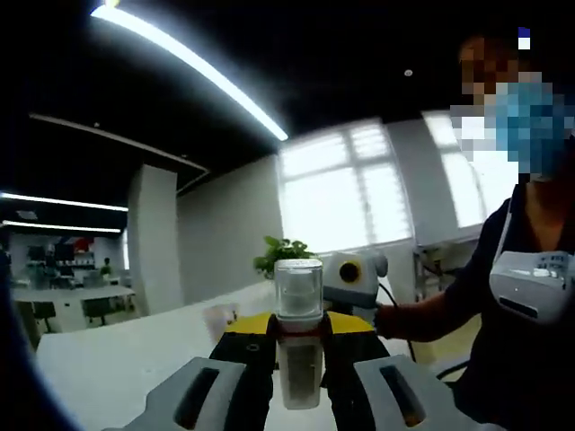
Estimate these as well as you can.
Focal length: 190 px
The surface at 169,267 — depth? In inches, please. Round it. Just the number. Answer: 91
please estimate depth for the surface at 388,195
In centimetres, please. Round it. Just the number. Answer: 225
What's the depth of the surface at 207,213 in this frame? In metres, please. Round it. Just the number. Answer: 3.28
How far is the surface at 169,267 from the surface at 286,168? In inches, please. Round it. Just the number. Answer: 92
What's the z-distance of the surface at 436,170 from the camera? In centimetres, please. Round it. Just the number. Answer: 195
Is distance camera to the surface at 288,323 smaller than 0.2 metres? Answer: Yes
